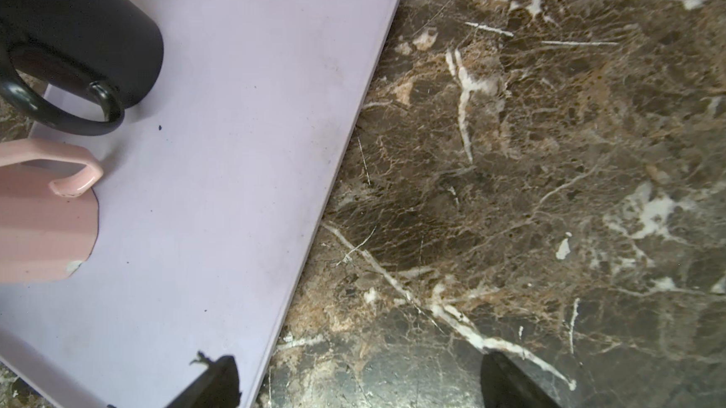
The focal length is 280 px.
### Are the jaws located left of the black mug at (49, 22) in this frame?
Nope.

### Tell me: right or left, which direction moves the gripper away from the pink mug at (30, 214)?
Right.

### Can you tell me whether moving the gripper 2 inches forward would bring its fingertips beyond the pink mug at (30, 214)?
Nope.

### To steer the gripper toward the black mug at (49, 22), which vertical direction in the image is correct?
Up.

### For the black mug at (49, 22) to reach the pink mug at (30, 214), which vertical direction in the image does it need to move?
Down.

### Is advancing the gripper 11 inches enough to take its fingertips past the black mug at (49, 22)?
Yep.

